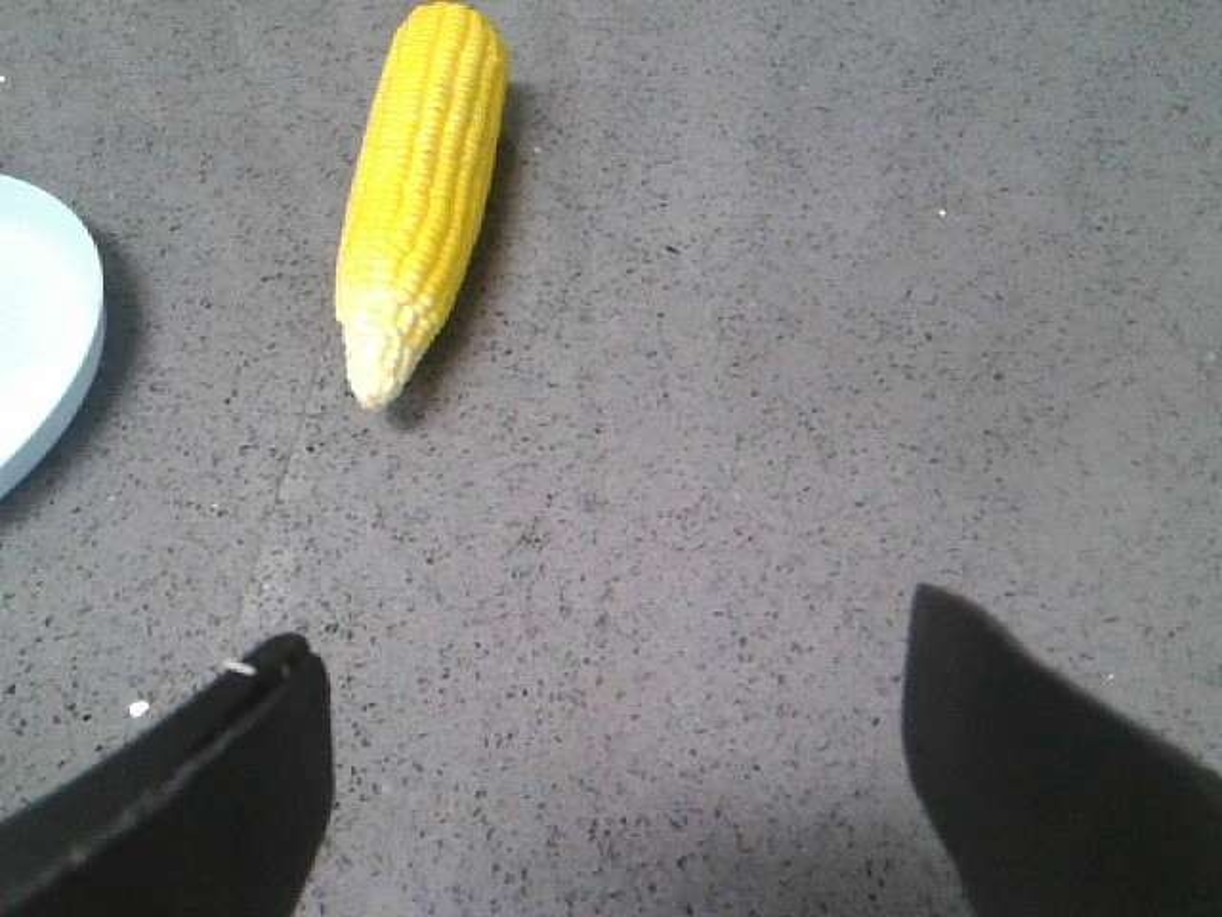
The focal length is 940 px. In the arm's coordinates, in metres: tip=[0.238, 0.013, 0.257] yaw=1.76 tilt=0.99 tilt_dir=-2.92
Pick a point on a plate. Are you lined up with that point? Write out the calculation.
Plate: pixel (52, 323)
Going straight down, the gripper lands at: (663, 914)
Offset right in the picture ≈ -0.210 m
Offset up in the picture ≈ 0.194 m
Picture right, in the arm's axes = (cos(yaw), sin(yaw)) = (cos(1.76), sin(1.76)) = (-0.188, 0.982)
Picture up, in the arm's axes = (-sin(yaw), cos(yaw)) = (-0.982, -0.188)
Move = offset right × picture right + offset up × picture up = -0.210 × (-0.188, 0.982) + 0.194 × (-0.982, -0.188) = (-0.151, -0.243) m
Target = tip + move = (0.238, 0.013) + (-0.151, -0.243) = (0.087, -0.230) m
Distance to move = √((-0.151)² + (-0.243)²) = 0.286 m
Lined up (within 0.02 m)? 0.286 ≥ 0.02, so no
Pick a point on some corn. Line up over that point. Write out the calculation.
Corn: pixel (422, 180)
Going straight down, the gripper lands at: (663, 914)
Offset right in the picture ≈ -0.071 m
Offset up in the picture ≈ 0.220 m
Picture right, in the arm's axes = (cos(yaw), sin(yaw)) = (cos(1.76), sin(1.76)) = (-0.188, 0.982)
Picture up, in the arm's axes = (-sin(yaw), cos(yaw)) = (-0.982, -0.188)
Move = offset right × picture right + offset up × picture up = -0.071 × (-0.188, 0.982) + 0.220 × (-0.982, -0.188) = (-0.203, -0.111) m
Target = tip + move = (0.238, 0.013) + (-0.203, -0.111) = (0.035, -0.098) m
Distance to move = √((-0.203)² + (-0.111)²) = 0.231 m
Lined up before moving (within 0.02 m)? 0.231 ≥ 0.02, so no
